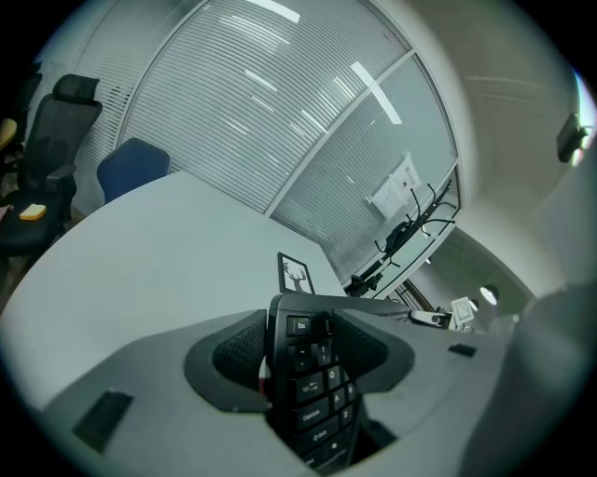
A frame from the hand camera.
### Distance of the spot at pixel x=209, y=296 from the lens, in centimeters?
About 26.7 centimeters.

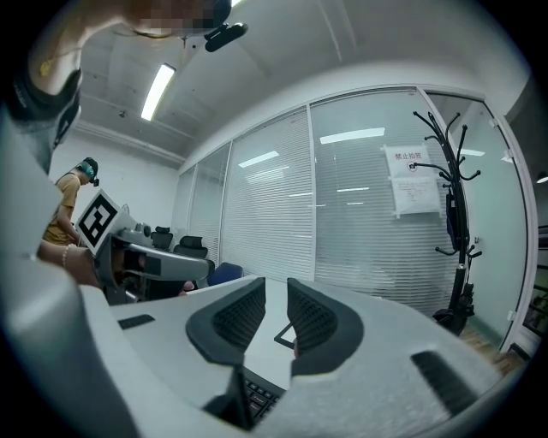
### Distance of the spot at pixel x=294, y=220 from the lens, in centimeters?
About 96.6 centimeters.

